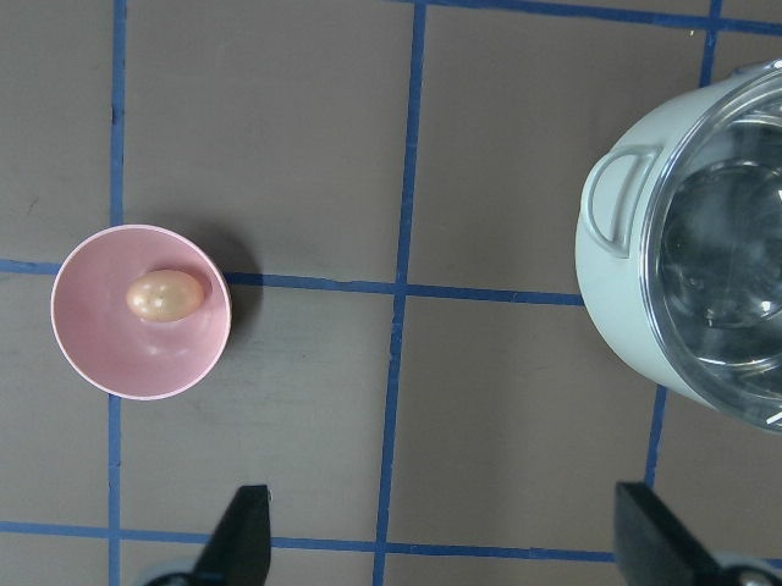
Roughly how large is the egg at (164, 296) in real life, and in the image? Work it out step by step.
Real span ≈ 5.8 cm
Edges: (126, 296), (203, 296)
Span in the image = 203 - 126 = 77 px
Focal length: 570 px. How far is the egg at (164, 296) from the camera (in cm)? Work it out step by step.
Distance from the camera = focal length × real span / span in the image = 570 × 5.8 / 77 = 42.9 cm
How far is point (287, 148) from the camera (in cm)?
46.9
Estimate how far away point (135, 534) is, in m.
0.508
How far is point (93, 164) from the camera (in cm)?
46.6
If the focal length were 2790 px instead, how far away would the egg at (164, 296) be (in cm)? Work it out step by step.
Distance from the camera = focal length × real span / span in the image = 2790 × 5.8 / 77 = 210.2 cm
